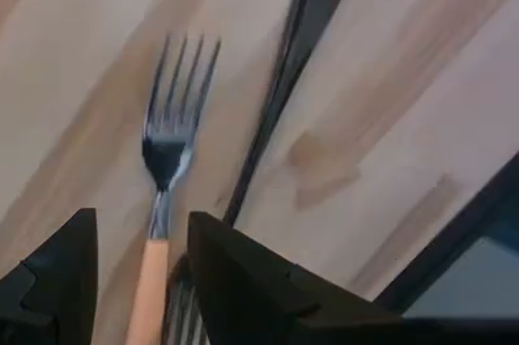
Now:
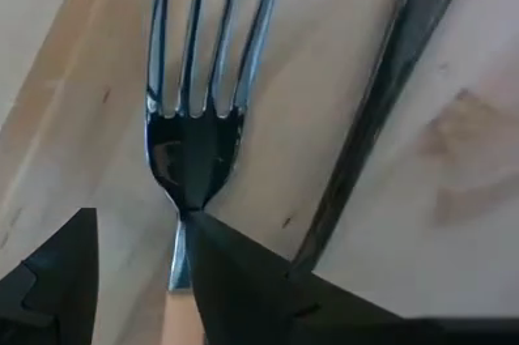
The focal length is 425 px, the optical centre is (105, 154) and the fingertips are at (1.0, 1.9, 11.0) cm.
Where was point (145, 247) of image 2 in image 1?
[135, 214]
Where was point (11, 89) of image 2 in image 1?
[69, 111]
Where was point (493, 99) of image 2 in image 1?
[320, 138]
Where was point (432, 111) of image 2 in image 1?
[291, 141]
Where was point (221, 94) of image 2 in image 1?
[185, 120]
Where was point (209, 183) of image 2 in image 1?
[175, 175]
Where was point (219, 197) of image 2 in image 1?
[180, 183]
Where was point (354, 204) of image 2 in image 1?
[252, 194]
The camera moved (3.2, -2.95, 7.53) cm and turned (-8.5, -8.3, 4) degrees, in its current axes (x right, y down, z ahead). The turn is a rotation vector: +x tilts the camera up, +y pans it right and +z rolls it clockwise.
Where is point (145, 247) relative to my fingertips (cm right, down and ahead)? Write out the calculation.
In image 1: (135, 214)
Lens distortion: small
With the camera's turn undone = (135, 214) rotated by (8.5, 8.3, -4) degrees = (199, 147)
Shift in y = 147 - 247 = -100 px
Pixels from centre = 147 - 154 = -7 px
Depth = (focal length * move down - pixels from centre * move ahead) / shift = (425 * (-2.95) - (-7) * 7.53) / (-100) = (-1253.75 - (-52.71)) / (-100) = -1201.04 / (-100) = 12.0 cm
Right of the camera = (x - centre x) * depth / focal length = (145 - 105) * 12.0 / 425 = 1.1 cm
Down from the camera = (y - centre y) * depth / focal length = (247 - 154) * 12.0 / 425 = 2.6 cm
From the fingertips = (right, down, depth) - fingertips = (1.1, 2.6, 12.0) - (1.0, 1.9, 11.0) = (0.1, 0.7, 1.0) cm
If I closed now, would that point be between the fingertips? maybe
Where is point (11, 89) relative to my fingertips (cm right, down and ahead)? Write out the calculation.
In image 1: (69, 111)
Lens distortion: small
With the camera's turn undone = (69, 111) rotated by (8.5, 8.3, -4) degrees = (125, 47)
Shift in x = 125 - 11 = 114 px
Pixels from centre = 125 - 105 = 20 px
Depth = (focal length * move right - pixels from centre * move ahead) / shift = (425 * 3.2 - 20 * 7.53) / 114 = (1360 - 150.6) / 114 = 1209.4 / 114 = 10.6 cm
Right of the camera = (x - centre x) * depth / focal length = (11 - 105) * 10.6 / 425 = -2.3 cm
Down from the camera = (y - centre y) * depth / focal length = (89 - 154) * 10.6 / 425 = -1.6 cm
From the fingertips = (right, down, depth) - fingertips = (-2.3, -1.6, 10.6) - (1.0, 1.9, 11.0) = (-3.3, -3.5, -0.4) cm
If I closed now, would that point be between the fingertips? no
